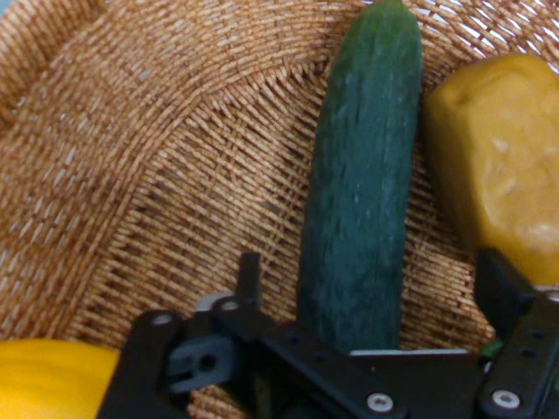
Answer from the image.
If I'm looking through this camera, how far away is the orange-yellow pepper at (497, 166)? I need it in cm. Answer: 19.0 cm
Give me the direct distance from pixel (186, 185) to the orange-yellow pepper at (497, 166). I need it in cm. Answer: 12.4 cm
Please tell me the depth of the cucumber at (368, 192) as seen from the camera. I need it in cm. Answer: 19.3 cm
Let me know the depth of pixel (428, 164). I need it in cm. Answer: 22.8 cm
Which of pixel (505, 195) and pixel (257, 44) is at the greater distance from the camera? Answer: pixel (257, 44)
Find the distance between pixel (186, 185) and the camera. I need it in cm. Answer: 22.7 cm
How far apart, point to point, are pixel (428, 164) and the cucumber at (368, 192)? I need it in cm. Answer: 4.9 cm
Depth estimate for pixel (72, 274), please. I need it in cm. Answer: 21.2 cm
